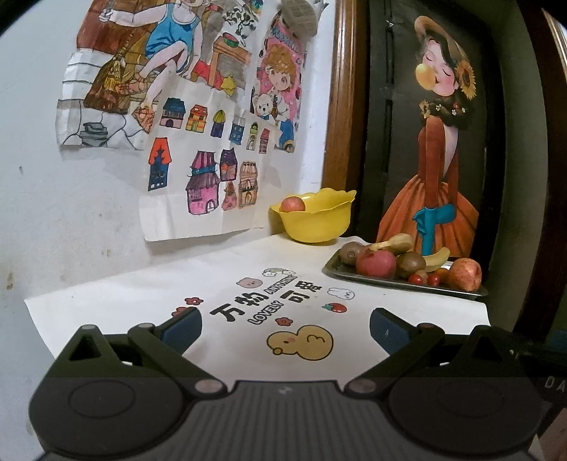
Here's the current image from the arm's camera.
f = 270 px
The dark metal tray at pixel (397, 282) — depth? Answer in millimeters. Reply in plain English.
It's roughly 394 millimeters from the lens.
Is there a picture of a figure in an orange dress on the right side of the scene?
Yes, a figure in an orange dress is pictured on the dark panel at the right.
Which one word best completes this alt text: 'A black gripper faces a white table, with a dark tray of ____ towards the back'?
Fruit
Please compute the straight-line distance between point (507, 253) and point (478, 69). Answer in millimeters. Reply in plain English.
About 1074 millimeters.
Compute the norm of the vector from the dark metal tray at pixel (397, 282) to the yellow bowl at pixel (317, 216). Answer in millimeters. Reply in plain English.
The distance is about 256 millimeters.
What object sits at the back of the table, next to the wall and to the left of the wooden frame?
A yellow bowl
